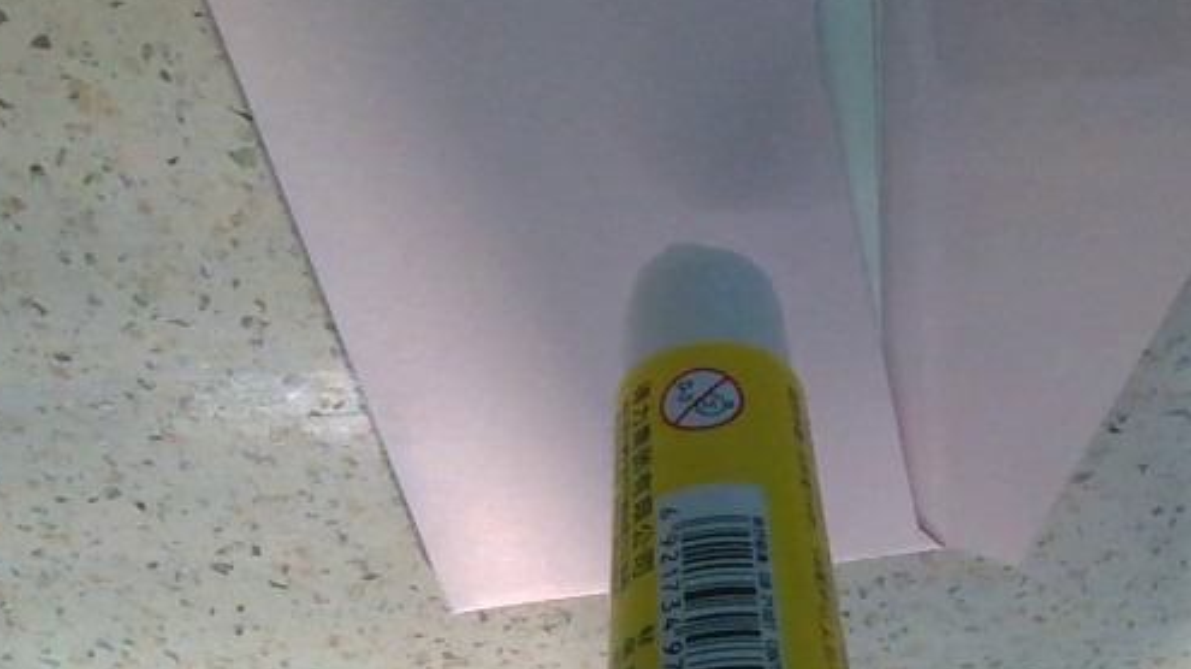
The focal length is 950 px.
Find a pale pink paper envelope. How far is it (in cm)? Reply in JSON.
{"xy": [523, 46], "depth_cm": 15.0}
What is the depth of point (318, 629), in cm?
21.5
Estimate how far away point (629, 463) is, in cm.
10.5
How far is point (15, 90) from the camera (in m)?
0.15
